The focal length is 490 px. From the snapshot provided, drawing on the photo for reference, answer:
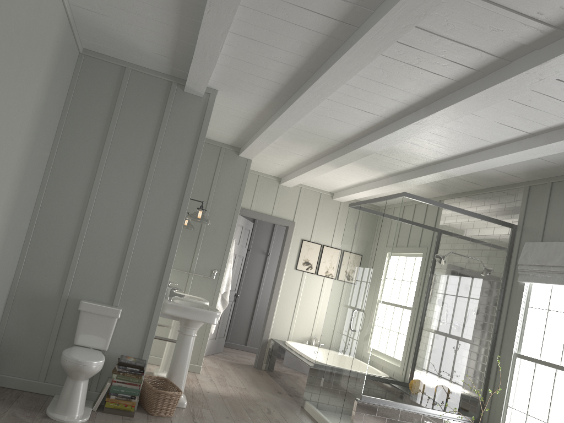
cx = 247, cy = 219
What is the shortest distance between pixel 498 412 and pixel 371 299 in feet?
4.73

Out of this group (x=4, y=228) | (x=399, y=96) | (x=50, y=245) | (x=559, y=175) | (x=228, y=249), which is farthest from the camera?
(x=228, y=249)

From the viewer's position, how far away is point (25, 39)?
2.69 meters

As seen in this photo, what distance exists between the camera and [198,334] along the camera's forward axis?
5857 mm

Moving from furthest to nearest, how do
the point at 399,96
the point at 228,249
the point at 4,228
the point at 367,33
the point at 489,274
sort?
1. the point at 228,249
2. the point at 489,274
3. the point at 399,96
4. the point at 4,228
5. the point at 367,33

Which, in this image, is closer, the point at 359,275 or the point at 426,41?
the point at 426,41

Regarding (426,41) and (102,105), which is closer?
(426,41)

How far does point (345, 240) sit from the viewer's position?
5.51 m

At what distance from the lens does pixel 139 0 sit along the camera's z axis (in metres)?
3.04

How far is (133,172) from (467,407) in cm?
369

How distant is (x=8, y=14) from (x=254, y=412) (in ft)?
12.9

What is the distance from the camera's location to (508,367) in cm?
431

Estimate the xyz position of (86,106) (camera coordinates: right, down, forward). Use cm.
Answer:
(-133, -93, 402)

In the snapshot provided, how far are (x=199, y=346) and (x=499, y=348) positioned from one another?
3.23 metres

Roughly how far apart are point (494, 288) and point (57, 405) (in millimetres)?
3941

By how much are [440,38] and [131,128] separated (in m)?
2.49

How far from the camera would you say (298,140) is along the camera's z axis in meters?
5.16

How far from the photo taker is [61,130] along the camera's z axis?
3969 millimetres

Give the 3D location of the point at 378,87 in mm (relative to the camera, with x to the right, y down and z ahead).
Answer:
(921, -928, 3427)

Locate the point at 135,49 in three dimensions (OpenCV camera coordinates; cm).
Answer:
(-88, -132, 381)

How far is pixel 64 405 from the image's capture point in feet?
11.3

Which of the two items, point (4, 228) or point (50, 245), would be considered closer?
point (4, 228)

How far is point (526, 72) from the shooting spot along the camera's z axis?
8.54 feet
